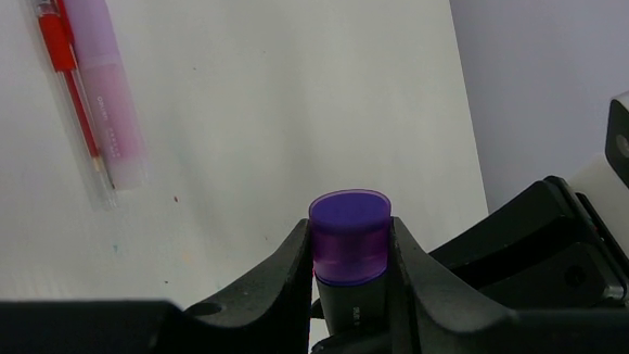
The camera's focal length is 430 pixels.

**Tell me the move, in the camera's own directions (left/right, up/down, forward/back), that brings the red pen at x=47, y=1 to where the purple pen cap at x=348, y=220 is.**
16.8 centimetres to the right; 11.0 centimetres down; 10.3 centimetres back

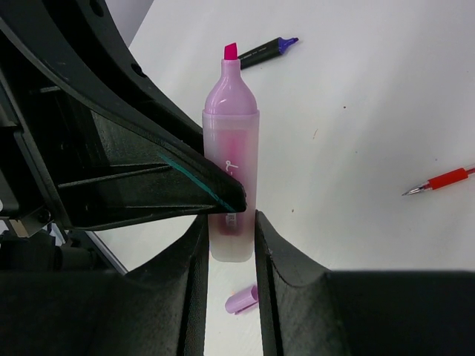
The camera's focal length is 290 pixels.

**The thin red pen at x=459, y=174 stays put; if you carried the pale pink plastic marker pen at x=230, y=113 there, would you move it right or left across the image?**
right

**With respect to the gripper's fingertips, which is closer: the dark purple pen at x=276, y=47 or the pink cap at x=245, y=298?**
the pink cap

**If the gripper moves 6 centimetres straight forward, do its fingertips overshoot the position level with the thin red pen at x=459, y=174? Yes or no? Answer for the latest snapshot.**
no

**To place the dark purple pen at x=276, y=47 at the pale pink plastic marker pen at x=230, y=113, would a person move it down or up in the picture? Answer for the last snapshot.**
down

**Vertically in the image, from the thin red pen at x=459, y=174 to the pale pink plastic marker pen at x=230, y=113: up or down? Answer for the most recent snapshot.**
up

